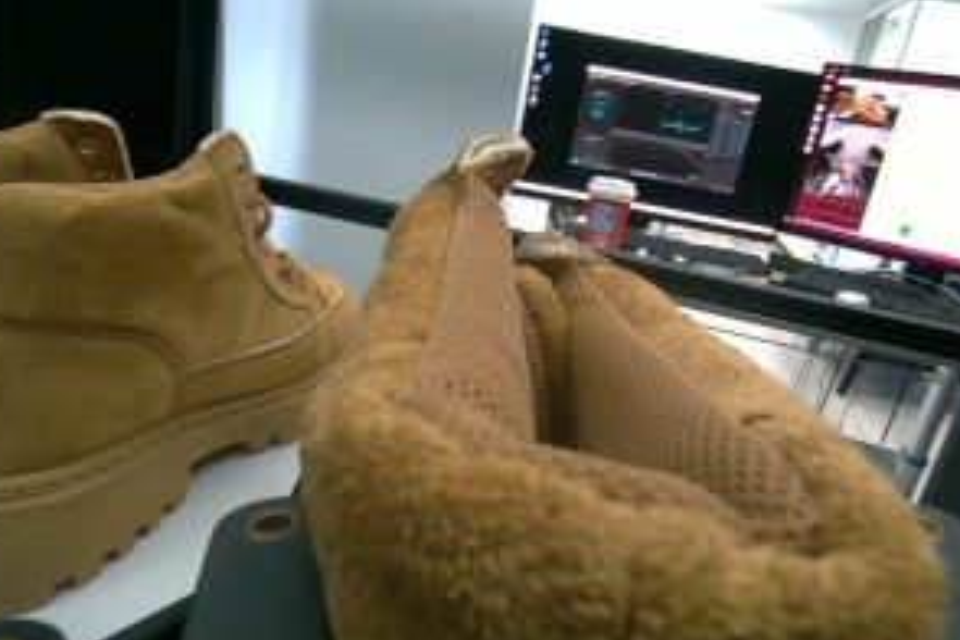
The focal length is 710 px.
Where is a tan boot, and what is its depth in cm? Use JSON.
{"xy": [112, 341], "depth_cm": 22.5}
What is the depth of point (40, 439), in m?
0.22
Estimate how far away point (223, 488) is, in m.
0.31
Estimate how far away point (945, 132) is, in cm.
134.9
